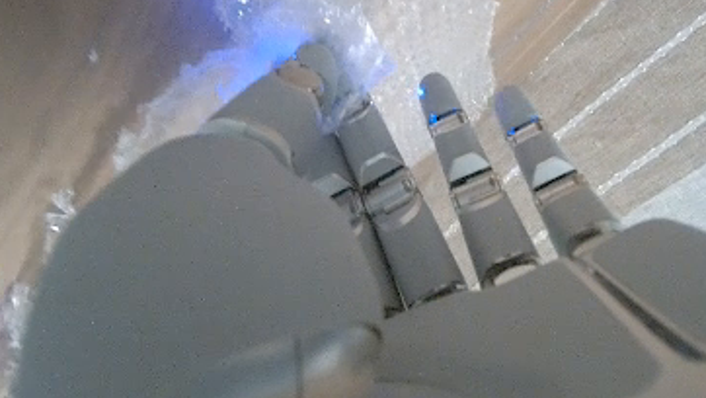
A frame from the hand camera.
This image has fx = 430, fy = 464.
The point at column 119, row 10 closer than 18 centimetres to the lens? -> yes
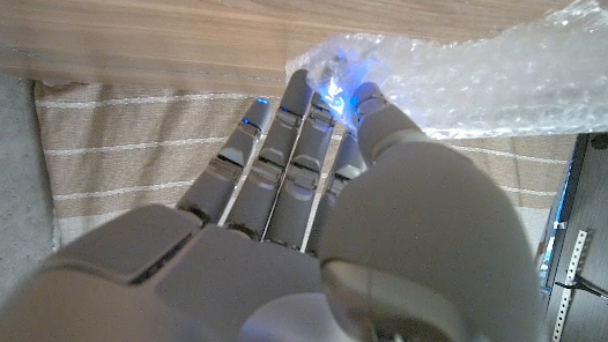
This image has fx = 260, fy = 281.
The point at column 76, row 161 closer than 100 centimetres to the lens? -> yes
